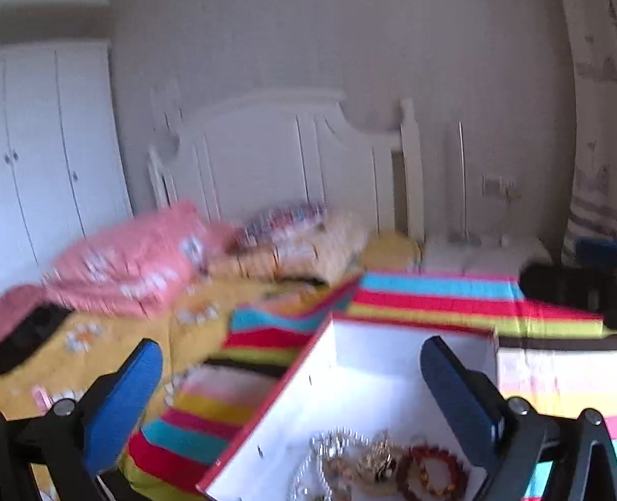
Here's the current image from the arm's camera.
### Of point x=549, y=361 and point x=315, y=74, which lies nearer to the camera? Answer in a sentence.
Weighing point x=549, y=361 against point x=315, y=74 for camera distance, the nearer is point x=549, y=361.

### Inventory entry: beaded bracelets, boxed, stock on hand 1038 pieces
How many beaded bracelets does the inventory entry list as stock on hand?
The entry lists 1038 pieces on hand.

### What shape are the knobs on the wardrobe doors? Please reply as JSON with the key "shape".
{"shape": "round"}

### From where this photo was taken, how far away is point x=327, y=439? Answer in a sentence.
From where the picture was taken, point x=327, y=439 is about 11.9 in away.

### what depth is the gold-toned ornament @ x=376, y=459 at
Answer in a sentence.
The camera is separated from the gold-toned ornament @ x=376, y=459 by 10.2 in.

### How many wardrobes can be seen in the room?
Just one

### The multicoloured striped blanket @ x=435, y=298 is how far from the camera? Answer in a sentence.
The multicoloured striped blanket @ x=435, y=298 sits 22.6 in from the camera.

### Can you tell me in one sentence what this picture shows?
A robot gripper reaches toward an open box of jewellery on a striped cloth, with a bed and a white wardrobe in the room behind.

